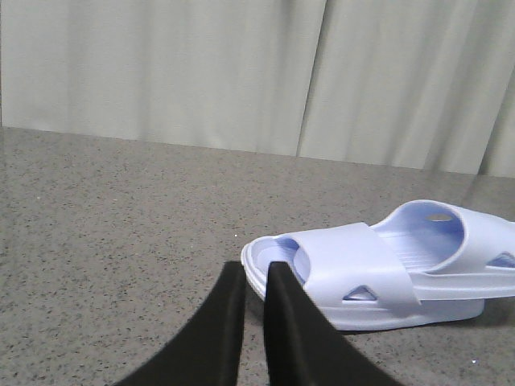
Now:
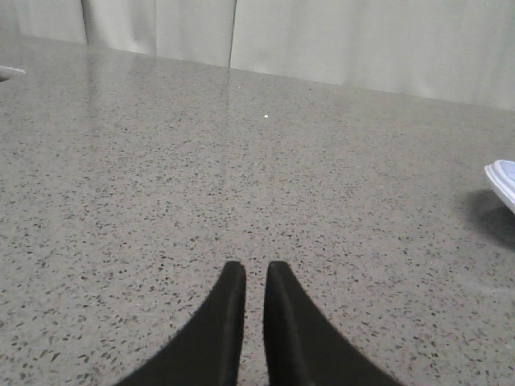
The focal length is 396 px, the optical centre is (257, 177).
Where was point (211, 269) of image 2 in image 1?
out of view
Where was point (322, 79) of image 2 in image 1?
[114, 134]
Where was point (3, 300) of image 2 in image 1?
out of view
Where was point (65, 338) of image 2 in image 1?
out of view
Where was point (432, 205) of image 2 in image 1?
[204, 288]
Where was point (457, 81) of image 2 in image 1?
[241, 132]
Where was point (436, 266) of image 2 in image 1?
hidden
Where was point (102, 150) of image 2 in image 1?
out of view
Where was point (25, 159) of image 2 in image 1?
out of view
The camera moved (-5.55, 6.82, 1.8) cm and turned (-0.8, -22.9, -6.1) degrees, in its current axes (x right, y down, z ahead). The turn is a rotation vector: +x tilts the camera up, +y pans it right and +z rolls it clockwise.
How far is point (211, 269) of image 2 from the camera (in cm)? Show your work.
In image 1: out of view, so can't triangulate
Depth by eye ≈ 21.8 cm
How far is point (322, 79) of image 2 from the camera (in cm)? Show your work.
In image 1: (114, 134)
Lens distortion: small
Corrected for the turn = (114, 134) rotated by (0.8, 22.9, 6.1) degrees = (283, 125)
Shift in y = 125 − 79 = 46 px
Pixels from centre = 125 − 177 = -52 px
Depth = (focal length × move down − pixels from centre × move ahead) ÷ shift = (396 × 6.82 − (-52) × 1.8) ÷ 46 = (2700.72 − (-93.6)) ÷ 46 = 2794.32 ÷ 46 = 60.7 cm
